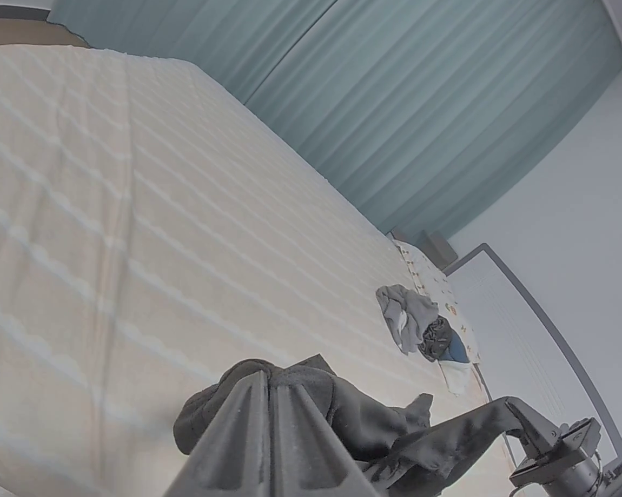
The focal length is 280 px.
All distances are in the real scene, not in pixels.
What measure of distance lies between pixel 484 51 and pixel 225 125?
1.64 meters

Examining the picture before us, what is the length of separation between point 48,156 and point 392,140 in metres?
1.72

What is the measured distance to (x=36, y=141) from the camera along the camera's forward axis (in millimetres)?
246

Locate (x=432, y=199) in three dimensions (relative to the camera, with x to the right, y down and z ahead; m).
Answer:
(0.846, -0.333, 1.866)

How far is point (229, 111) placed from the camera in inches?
39.01

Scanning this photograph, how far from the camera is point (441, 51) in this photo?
1.36 metres

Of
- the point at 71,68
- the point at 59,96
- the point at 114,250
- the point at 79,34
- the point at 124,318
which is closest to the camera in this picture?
the point at 124,318

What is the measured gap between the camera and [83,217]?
257mm

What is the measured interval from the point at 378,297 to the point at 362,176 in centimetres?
110.7

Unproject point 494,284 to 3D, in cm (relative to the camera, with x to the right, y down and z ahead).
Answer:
(107.4, 21.5, 150.0)

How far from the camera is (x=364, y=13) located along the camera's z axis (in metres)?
1.24

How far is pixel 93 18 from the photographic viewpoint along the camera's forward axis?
110.1cm

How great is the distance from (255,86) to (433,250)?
5.276 ft

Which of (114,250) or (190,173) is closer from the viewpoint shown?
(114,250)

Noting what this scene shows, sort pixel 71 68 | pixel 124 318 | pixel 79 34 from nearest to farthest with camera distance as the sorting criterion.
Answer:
1. pixel 124 318
2. pixel 71 68
3. pixel 79 34

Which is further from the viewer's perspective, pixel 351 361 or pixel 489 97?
pixel 489 97

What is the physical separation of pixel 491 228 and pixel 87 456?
7.176 feet

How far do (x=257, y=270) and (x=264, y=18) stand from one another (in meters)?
1.51

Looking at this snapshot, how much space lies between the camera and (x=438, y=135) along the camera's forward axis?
162.7 cm

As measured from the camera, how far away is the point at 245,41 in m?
1.30

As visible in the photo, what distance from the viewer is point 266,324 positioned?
0.40 meters

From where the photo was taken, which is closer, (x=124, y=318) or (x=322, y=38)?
(x=124, y=318)

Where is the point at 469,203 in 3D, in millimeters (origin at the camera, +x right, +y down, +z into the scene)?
(1140, -312, 1886)
